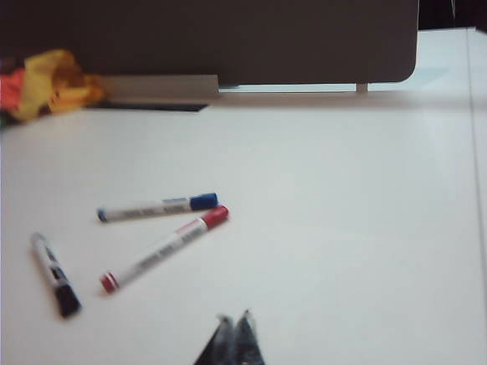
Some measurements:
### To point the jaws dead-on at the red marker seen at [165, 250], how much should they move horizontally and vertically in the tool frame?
The alignment correction needed for the red marker seen at [165, 250] in the gripper's own frame is 103 mm to the left and 185 mm down.

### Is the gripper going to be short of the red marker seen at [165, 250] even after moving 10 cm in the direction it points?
Yes

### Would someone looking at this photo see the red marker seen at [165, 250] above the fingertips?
Yes.

